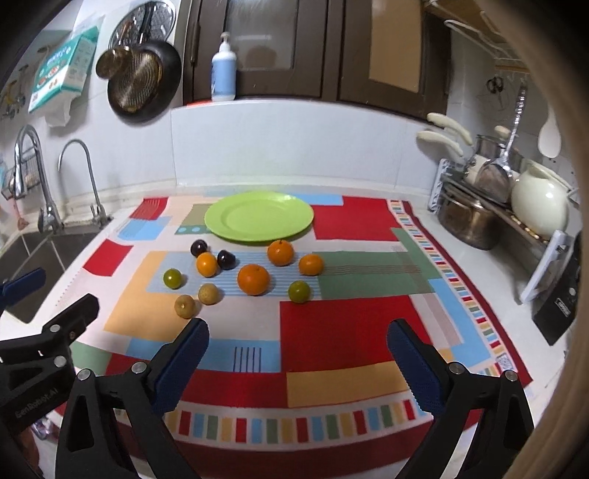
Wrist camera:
From the camera, how far is the spot at 372,163? Reply in plain English. Answer: Its depth is about 20.7in.
From the camera, how far is the spot at 326,65? Reply in plain English. Answer: Its depth is about 16.6in.
From the camera, how far is the spot at 477,207? Reply in plain English. Answer: Its depth is about 15.4in.
From the camera, how far is the spot at 124,222? Reply in plain English. Answer: Its depth is about 15.9in.
